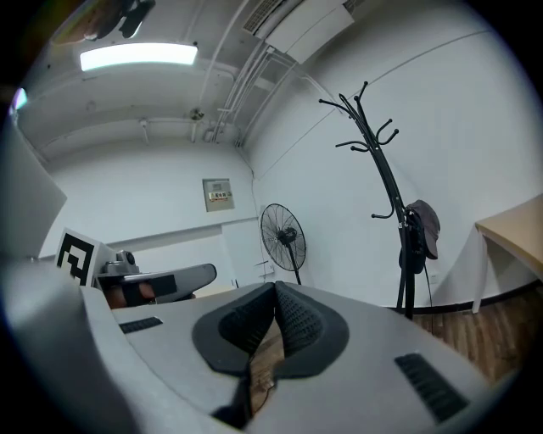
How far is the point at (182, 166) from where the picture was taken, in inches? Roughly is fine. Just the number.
79
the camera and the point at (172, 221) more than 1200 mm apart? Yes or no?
yes
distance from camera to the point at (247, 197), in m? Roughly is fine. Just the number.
2.57
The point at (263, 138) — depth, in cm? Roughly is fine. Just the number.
231
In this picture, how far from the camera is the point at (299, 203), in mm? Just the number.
1862
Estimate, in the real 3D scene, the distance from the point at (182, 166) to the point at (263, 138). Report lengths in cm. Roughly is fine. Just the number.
161
